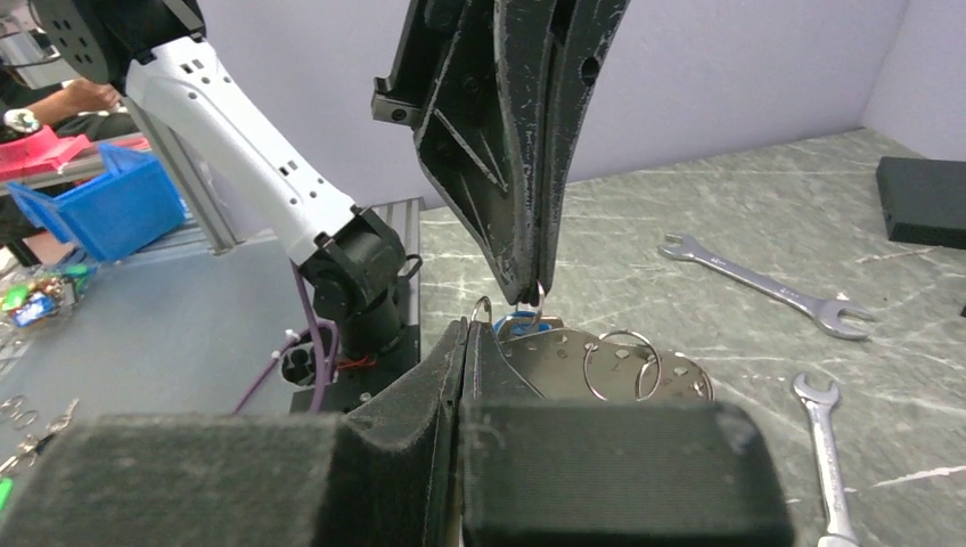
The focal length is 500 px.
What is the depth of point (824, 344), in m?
0.454
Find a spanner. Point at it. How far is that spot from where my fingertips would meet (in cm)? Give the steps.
Where the fingertips would meet: at (472, 333), depth ≈ 14.9 cm
Spanner: at (823, 310), depth ≈ 47.8 cm
Ahead = object depth - fingertip depth = 47.8 - 14.9 = 32.9 cm
Right of the fingertips ≈ 32.9 cm
Down from the fingertips ≈ 2.0 cm
Straight-line distance = sqrt(ahead^2 + right^2 + down^2) = sqrt(32.9^2 + 32.9^2 + 2.0^2) = 46.6 cm
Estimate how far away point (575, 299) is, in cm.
54.9
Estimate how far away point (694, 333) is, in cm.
48.6
